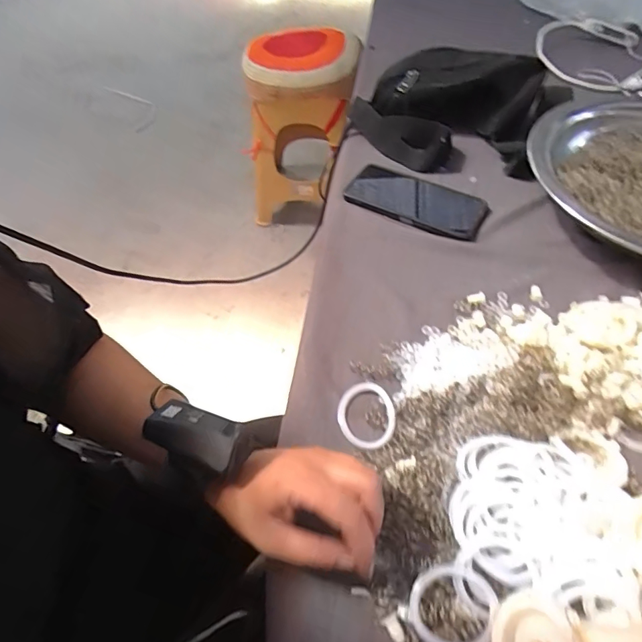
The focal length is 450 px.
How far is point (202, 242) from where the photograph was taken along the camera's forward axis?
1581 mm

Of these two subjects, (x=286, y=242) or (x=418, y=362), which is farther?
(x=286, y=242)

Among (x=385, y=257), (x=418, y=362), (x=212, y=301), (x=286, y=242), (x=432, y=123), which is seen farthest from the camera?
(x=286, y=242)

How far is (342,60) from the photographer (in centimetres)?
121.3

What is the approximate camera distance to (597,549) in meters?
0.292

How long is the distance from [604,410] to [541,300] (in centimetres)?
13.0

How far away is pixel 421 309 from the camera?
461mm

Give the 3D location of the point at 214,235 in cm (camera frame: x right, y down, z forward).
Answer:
(-37.2, -29.9, 158.4)

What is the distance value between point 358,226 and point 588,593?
0.410 metres

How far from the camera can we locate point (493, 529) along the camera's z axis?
0.305 metres

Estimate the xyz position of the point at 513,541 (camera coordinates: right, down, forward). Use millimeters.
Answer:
(127, 145, 298)

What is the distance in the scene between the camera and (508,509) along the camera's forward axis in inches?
12.32

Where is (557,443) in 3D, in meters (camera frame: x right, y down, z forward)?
(0.180, 0.094, 0.346)

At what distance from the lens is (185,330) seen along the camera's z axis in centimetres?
132.2

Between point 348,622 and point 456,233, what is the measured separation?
395mm

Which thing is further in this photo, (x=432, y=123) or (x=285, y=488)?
(x=432, y=123)

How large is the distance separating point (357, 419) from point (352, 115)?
46.2cm

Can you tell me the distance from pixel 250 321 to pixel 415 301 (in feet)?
3.018

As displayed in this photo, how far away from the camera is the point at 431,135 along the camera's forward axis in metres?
0.611

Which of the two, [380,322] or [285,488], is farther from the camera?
[380,322]

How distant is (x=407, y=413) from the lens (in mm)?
388

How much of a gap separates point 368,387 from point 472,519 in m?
0.133

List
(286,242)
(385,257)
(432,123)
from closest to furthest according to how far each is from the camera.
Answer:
(385,257) → (432,123) → (286,242)
